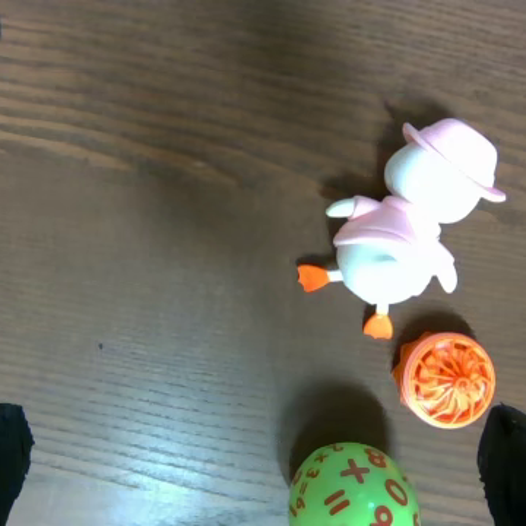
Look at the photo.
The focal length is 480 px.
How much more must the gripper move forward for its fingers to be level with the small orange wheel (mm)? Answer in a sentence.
The axial distance from the jaws to the small orange wheel is 134 millimeters.
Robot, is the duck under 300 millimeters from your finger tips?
yep
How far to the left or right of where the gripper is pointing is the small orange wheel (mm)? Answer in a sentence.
Taken left-right from the claw, the small orange wheel is located 109 millimeters right.
